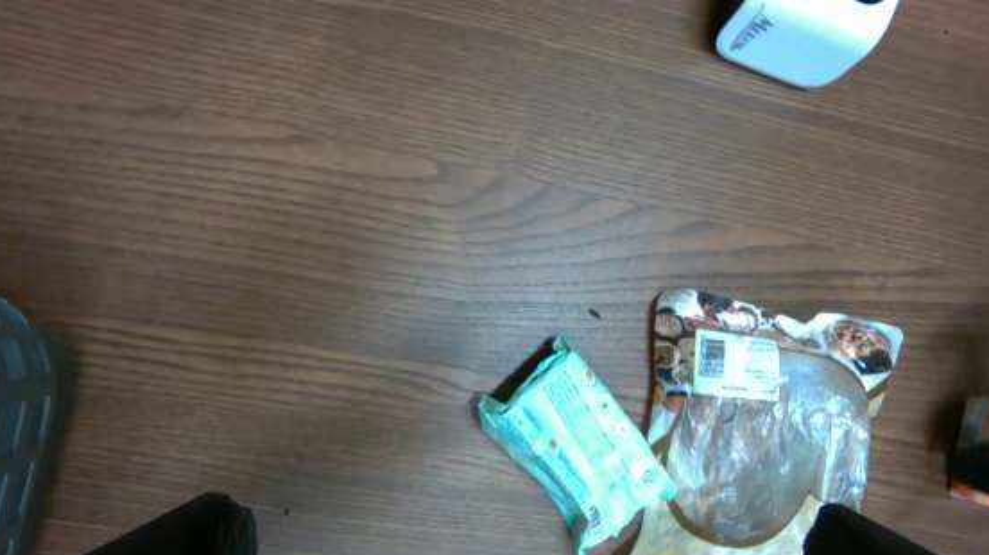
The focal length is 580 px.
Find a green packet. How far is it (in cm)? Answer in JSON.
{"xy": [561, 426], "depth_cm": 33.8}
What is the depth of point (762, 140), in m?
0.399
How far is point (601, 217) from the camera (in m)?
0.375
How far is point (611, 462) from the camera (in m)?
0.349
